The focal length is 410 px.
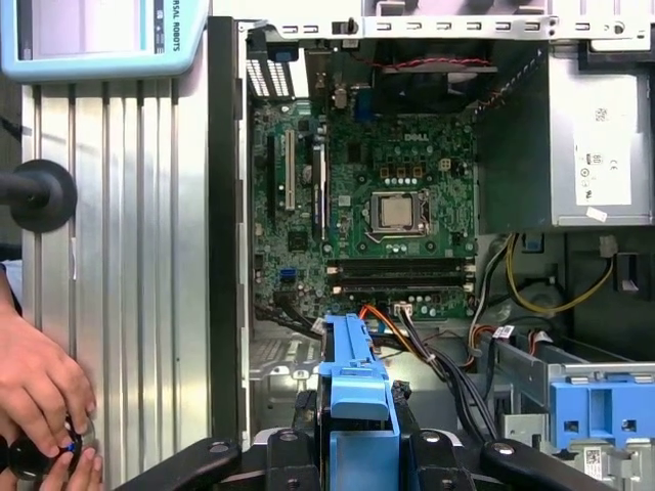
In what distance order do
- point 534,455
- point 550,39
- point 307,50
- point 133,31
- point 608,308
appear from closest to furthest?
point 534,455
point 550,39
point 307,50
point 608,308
point 133,31

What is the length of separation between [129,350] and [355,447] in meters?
0.42

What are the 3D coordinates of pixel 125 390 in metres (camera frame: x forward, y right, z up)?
(0.466, -0.232, -0.161)

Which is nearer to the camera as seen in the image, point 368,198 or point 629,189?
point 629,189

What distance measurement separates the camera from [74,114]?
1.529ft

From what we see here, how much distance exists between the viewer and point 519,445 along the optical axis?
0.11 m

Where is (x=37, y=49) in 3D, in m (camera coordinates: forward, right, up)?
(0.441, -0.318, 0.222)

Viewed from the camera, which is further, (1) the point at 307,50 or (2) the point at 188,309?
(2) the point at 188,309

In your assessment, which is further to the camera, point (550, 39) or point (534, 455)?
point (550, 39)

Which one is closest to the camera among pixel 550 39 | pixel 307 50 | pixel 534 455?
pixel 534 455

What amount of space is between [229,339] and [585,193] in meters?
0.29

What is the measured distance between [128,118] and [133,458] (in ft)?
1.30

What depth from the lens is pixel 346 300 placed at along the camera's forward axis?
0.44m

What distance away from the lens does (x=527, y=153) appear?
345mm

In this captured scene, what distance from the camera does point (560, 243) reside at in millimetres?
458

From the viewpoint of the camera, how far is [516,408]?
353 millimetres

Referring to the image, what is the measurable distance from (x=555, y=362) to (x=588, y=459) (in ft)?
0.28

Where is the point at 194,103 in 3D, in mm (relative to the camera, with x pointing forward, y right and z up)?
(467, -152, 171)

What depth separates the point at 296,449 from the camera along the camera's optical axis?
4.12 inches

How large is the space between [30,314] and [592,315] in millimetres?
615

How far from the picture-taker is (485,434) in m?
0.35

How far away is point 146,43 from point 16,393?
0.38 metres

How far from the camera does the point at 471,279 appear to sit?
43.1 cm
